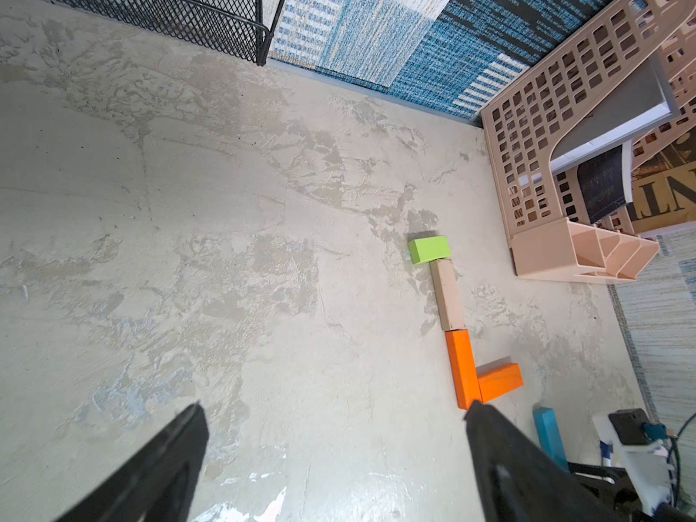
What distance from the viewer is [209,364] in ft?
0.852

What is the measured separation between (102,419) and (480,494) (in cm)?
26.2

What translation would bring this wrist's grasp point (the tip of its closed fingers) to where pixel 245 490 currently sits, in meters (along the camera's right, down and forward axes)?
(-0.086, 0.132, 0.154)

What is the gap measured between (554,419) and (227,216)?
1.687ft

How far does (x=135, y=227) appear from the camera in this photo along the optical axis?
0.259 meters

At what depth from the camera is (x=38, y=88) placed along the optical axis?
0.250 metres

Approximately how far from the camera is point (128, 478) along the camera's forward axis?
0.066 m

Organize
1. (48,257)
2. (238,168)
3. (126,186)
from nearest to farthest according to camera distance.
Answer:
(48,257) → (126,186) → (238,168)

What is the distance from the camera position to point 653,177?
0.537 meters

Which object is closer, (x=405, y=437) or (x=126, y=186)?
(x=126, y=186)

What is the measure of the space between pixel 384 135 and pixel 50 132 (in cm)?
36.5

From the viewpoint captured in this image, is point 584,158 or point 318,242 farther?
point 584,158

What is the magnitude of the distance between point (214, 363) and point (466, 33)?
1.652 feet

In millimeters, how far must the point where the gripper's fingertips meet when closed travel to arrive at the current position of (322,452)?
226

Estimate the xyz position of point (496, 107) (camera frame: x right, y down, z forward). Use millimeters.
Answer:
(274, -267, 534)

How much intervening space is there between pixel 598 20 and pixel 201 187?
57.0 centimetres

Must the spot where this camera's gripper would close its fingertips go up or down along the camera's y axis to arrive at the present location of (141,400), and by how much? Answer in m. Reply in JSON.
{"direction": "down", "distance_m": 0.055}

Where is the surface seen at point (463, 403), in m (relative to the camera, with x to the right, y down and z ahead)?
(0.143, 0.165, 0.366)

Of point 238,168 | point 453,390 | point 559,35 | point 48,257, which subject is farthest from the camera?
point 559,35

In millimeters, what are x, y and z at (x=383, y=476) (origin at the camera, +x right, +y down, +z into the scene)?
(36, 207, 305)

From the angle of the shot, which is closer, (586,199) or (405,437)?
(405,437)

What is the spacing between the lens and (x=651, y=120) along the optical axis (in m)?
0.378

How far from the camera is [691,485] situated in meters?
0.573

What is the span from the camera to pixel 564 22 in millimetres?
413

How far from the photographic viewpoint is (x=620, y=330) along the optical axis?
608mm

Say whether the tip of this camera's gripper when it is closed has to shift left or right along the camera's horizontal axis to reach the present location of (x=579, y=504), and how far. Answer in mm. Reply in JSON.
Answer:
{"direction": "right", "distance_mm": 46}

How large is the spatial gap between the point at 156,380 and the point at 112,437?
0.140 feet
